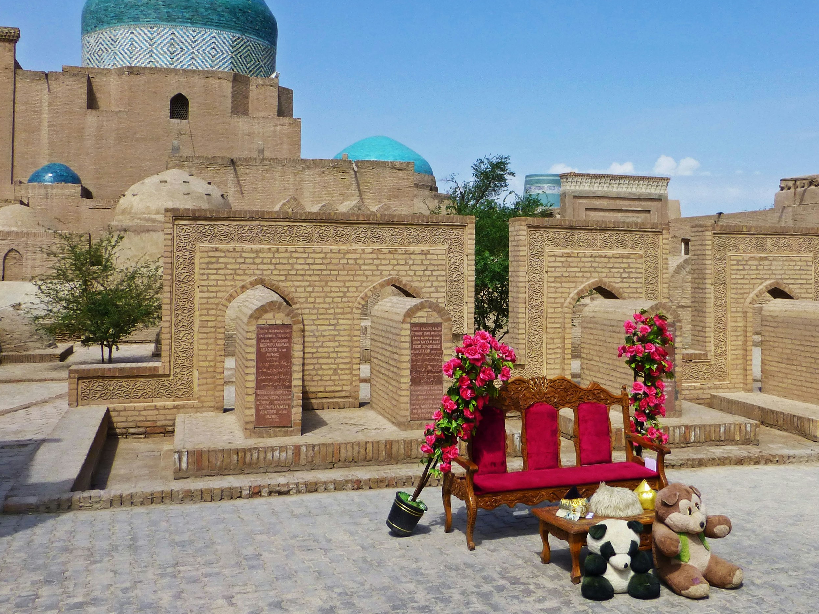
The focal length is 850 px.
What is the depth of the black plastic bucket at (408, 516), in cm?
587.5
